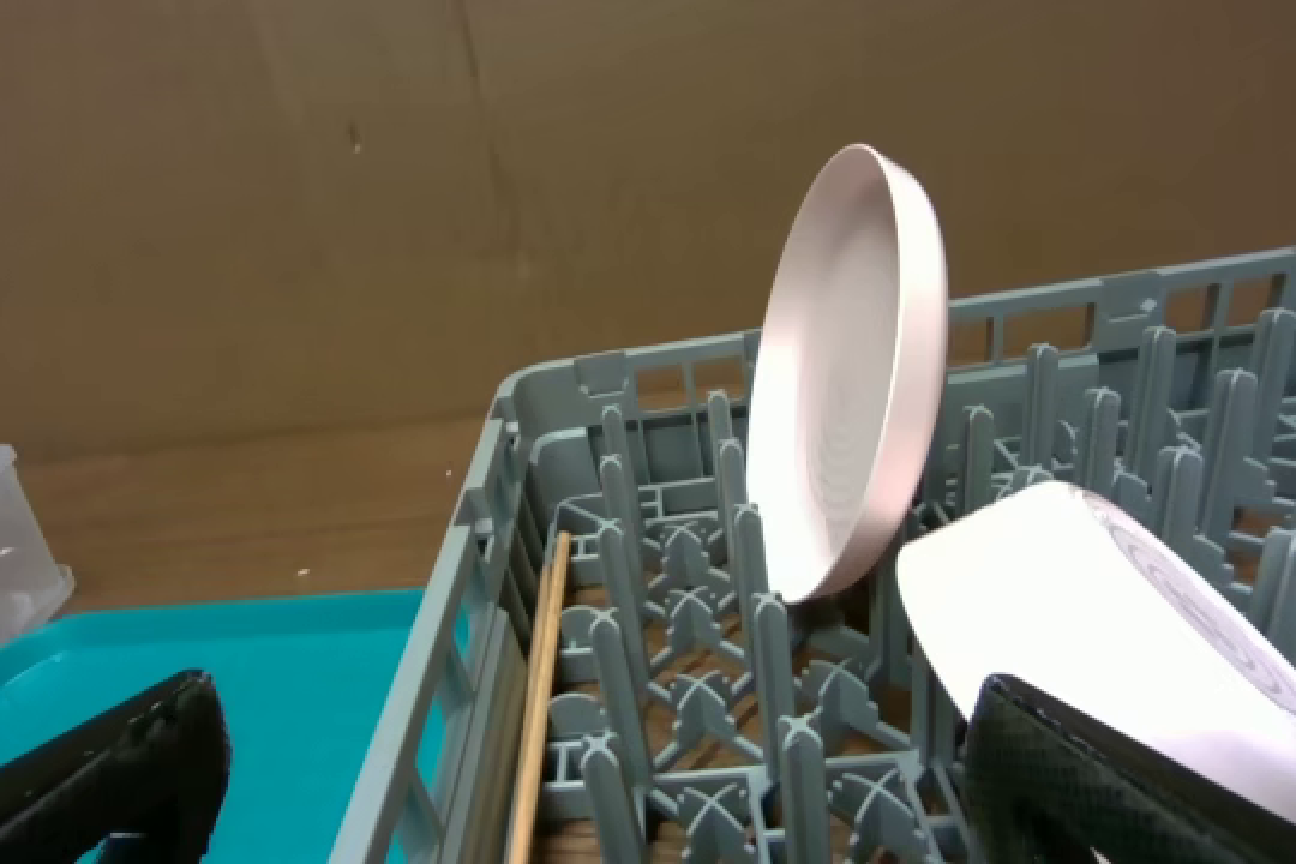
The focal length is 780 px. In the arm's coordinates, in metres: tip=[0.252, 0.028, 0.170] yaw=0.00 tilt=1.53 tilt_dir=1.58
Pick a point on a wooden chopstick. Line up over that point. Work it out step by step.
Wooden chopstick: at (548, 598)
Spot straight below the gripper: below the picture
Error right in the picture ≈ -0.051 m
Error up in the picture ≈ 0.220 m
Picture right, in the arm's axes = (cos(yaw), sin(yaw)) = (cos(0.00), sin(0.00)) = (1.000, 0.000)
Picture up, in the arm's axes = (-sin(yaw), cos(yaw)) = (0.000, 1.000)
Move = error right × picture right + error up × picture up = -0.051 × (1.000, 0.000) + 0.220 × (0.000, 1.000) = (-0.051, 0.220) m
Goal = tip + move = (0.252, 0.028) + (-0.051, 0.220) = (0.201, 0.248) m
Length of the move = √((-0.051)² + 0.220²) = 0.226 m
Already lined up (within 0.02 m)? 0.226 ≥ 0.02, so no
